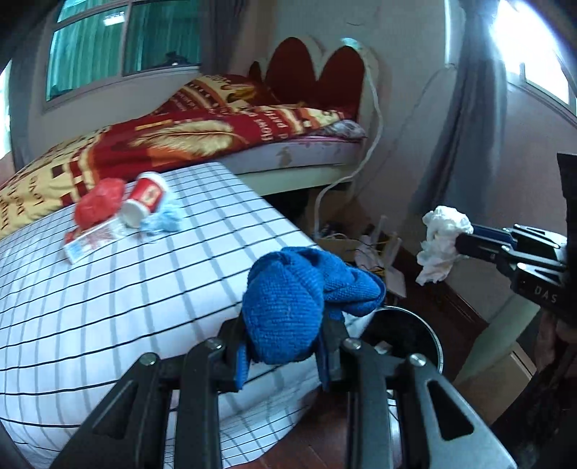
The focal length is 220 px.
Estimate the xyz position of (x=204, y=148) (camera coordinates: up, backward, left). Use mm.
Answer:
(270, -545, 215)

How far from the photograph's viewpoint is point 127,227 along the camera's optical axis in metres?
0.302

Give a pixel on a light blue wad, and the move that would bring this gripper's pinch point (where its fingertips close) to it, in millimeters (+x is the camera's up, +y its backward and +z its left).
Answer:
(164, 218), offset (74, -157, 171)

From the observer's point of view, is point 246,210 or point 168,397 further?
point 246,210

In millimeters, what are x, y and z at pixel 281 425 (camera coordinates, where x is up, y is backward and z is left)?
(-404, -373, 0)

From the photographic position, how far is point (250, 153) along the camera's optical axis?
25.55 inches

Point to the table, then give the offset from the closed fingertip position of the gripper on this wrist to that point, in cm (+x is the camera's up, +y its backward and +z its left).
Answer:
[108,307], offset (-3.4, -5.5, 19.5)

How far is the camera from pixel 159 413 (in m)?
0.049

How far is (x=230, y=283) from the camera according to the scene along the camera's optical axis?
0.762 feet

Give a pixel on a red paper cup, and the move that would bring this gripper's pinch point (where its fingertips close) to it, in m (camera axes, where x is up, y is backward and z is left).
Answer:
[144,202], offset (0.102, -0.158, 0.212)

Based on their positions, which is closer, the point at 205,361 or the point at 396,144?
the point at 205,361

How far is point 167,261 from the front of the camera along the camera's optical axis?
0.822ft

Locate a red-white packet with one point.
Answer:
(90, 242)

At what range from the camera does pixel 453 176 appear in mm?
510

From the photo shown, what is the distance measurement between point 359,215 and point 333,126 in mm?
406

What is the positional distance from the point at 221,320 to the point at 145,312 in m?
0.085

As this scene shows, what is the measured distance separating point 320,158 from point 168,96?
61.74 inches

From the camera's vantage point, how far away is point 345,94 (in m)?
0.851

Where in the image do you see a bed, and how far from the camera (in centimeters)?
[216,130], 56.7 centimeters

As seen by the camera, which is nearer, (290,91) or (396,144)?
(396,144)

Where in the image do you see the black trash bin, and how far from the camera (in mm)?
[415,343], 443 mm

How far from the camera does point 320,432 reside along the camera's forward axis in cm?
40.8

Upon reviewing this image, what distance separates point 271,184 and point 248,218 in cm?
48.3
